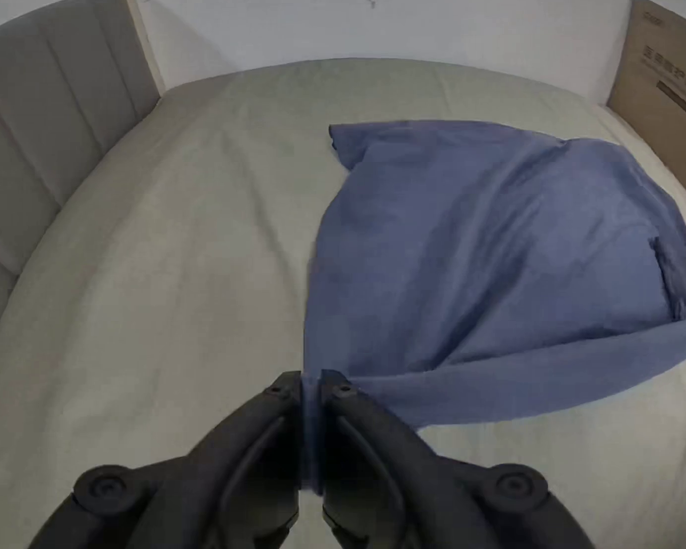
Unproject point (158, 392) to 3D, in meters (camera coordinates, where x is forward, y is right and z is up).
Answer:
(0.167, -0.133, -0.090)

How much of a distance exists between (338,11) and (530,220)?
66.9 cm

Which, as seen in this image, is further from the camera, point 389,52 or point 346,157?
point 389,52

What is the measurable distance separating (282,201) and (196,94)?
0.504m

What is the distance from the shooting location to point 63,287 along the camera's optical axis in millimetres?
215

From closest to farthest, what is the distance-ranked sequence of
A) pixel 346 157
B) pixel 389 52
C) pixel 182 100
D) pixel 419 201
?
pixel 419 201 → pixel 346 157 → pixel 182 100 → pixel 389 52

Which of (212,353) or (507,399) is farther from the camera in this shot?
(212,353)

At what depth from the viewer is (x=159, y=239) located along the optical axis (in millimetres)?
248

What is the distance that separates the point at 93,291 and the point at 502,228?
401mm

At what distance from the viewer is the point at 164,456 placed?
14.2cm

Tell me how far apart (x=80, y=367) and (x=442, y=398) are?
0.951 feet

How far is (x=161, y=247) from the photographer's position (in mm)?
242

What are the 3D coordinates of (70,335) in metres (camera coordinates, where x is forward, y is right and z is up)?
(0.185, -0.264, -0.066)

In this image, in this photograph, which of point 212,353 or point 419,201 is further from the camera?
point 419,201

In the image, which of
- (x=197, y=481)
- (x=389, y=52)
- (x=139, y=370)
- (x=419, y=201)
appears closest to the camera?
(x=197, y=481)

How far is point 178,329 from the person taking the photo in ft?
0.639

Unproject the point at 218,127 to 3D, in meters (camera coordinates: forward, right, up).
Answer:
(0.380, -0.194, 0.235)

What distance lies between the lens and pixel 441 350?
17.1 centimetres

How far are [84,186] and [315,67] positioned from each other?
56.2 cm

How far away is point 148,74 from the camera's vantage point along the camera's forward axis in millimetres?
482

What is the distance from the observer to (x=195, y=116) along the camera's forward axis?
16.74 inches

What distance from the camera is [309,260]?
0.753 feet

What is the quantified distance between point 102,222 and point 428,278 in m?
0.384
